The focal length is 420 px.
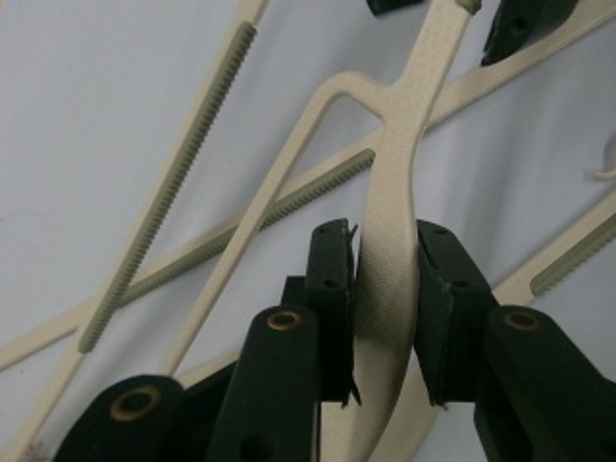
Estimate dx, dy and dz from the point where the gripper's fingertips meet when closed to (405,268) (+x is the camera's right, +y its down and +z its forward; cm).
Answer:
(0.3, 0.0, -2.7)

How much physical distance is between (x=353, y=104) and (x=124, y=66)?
154 millimetres

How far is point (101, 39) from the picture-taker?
270 mm

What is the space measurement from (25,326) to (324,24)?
230 millimetres

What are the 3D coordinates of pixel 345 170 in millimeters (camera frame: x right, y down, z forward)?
(16, -25, 175)

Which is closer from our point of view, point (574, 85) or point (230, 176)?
point (574, 85)

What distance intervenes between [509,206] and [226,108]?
0.469 feet

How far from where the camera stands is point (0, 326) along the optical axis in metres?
0.255

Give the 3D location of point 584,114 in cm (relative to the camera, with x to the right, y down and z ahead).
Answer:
(9.8, -4.1, 14.1)

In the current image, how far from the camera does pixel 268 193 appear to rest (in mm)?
189

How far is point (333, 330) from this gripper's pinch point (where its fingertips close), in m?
0.040

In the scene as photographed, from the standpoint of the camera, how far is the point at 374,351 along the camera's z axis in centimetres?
8.7

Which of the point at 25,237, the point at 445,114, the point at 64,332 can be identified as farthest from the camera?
the point at 25,237

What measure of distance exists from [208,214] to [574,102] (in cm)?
16.1

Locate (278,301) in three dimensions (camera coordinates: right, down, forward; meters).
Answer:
(-0.012, 0.030, 0.179)

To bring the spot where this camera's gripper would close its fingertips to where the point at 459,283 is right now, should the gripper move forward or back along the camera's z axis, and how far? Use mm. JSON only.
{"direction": "back", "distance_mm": 39}

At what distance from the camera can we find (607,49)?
14.1 centimetres

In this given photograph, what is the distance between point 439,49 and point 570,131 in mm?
90

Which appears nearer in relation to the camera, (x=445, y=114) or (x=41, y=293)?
(x=445, y=114)

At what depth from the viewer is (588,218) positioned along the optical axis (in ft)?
0.434

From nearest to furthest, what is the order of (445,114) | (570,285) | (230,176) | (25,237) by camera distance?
(570,285) → (445,114) → (230,176) → (25,237)

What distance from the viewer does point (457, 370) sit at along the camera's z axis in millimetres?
74

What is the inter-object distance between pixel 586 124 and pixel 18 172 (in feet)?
1.033

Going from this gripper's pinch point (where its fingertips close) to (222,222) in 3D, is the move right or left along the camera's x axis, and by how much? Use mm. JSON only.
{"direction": "left", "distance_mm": 58}

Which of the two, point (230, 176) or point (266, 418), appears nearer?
point (266, 418)

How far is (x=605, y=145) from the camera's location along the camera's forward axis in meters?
0.136

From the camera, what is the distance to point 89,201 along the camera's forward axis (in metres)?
0.244
